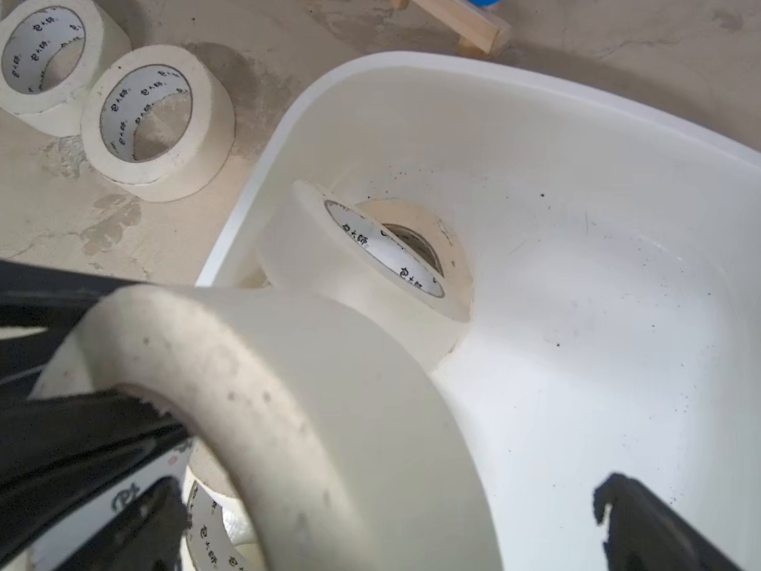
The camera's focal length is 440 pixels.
Along the viewing direction, how far away is the large shallow white plastic tub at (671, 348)?
[A] 61.0 centimeters [B] 29.7 centimeters
-> [B]
Operator question: is the large shallow white plastic tub to the gripper's left in this view?
[A] Yes [B] No
-> [B]
